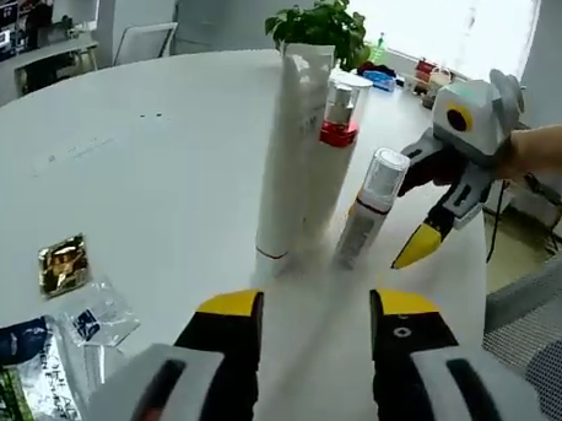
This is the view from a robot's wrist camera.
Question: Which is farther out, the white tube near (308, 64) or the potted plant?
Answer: The potted plant

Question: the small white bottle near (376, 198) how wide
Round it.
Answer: 1 in

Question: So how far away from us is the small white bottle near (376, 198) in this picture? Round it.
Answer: 7 in

